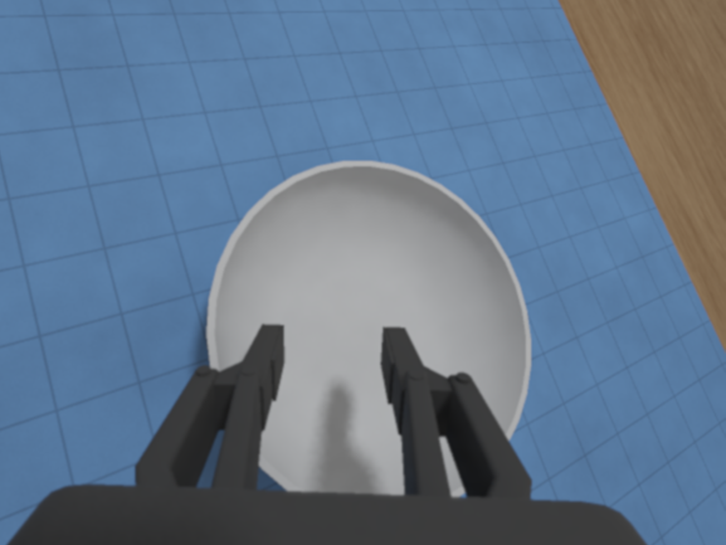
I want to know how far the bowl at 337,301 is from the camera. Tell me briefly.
21.5 cm.
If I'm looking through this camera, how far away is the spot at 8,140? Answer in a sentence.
I'd say 18.7 cm.
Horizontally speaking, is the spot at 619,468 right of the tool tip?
Yep.
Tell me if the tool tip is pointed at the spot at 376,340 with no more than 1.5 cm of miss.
Nope.
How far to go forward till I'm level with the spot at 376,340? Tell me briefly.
Close to 4.7 cm.
